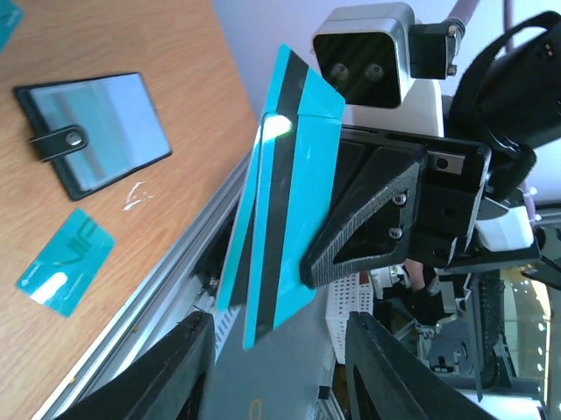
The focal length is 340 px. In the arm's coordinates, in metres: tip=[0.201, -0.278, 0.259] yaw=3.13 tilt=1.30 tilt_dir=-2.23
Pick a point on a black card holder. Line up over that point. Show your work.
Black card holder: pixel (51, 144)
Where the gripper would land: left of the picture
Gap right in the picture: about 0.039 m
Gap up in the picture: about 0.149 m
Picture right, in the arm's axes = (cos(yaw), sin(yaw)) = (cos(3.13), sin(3.13)) = (-1.000, 0.012)
Picture up, in the arm's axes = (-sin(yaw), cos(yaw)) = (-0.012, -1.000)
Move = gap right * picture right + gap up * picture up = 0.039 * (-1.000, 0.012) + 0.149 * (-0.012, -1.000) = (-0.041, -0.149) m
New position = tip + move = (0.201, -0.278) + (-0.041, -0.149) = (0.160, -0.427) m
Length of the move = sqrt((-0.041)^2 + (-0.149)^2) = 0.155 m
Lined up already (within 0.02 m)? 0.155 >= 0.02, so no
